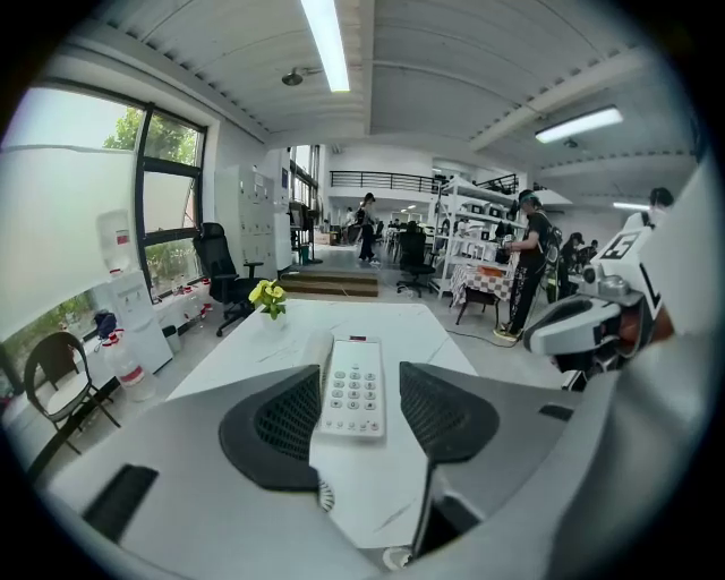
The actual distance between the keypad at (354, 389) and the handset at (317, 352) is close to 0.3 feet.
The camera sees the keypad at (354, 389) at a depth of 0.9 feet.
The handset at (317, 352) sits 1.0 feet from the camera.
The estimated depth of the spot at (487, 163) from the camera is 8.3 feet.
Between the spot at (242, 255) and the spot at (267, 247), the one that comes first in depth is the spot at (242, 255).
